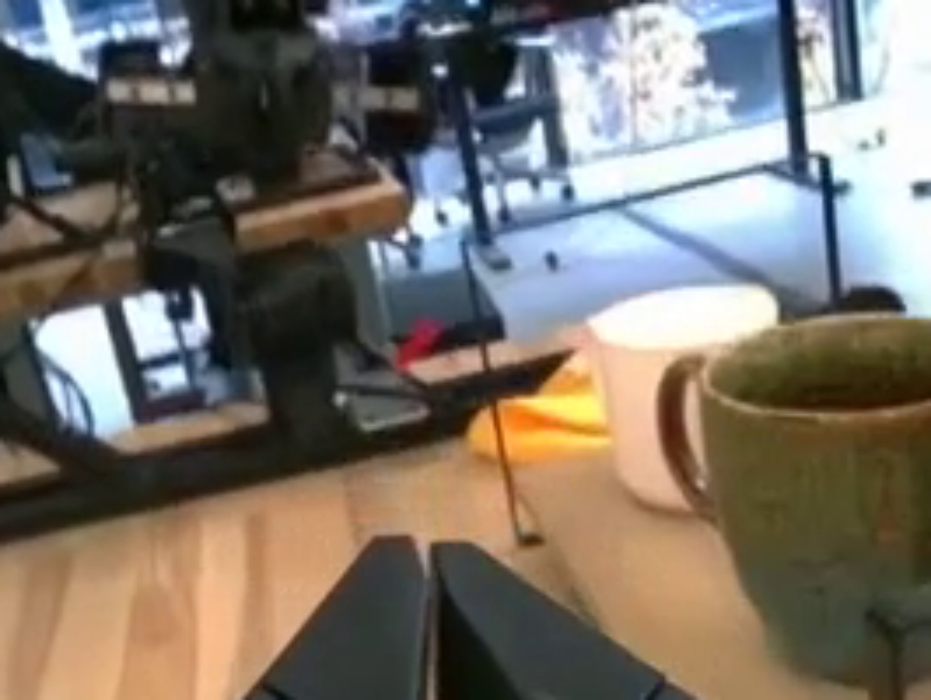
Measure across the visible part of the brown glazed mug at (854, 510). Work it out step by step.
Physical size ≈ 13.8 cm
Opposite edges: (854, 316), (854, 684)
Size in the image = 684 - 316 = 368 px
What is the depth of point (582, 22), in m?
4.237
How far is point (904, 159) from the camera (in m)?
4.248
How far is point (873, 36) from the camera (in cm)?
414.2
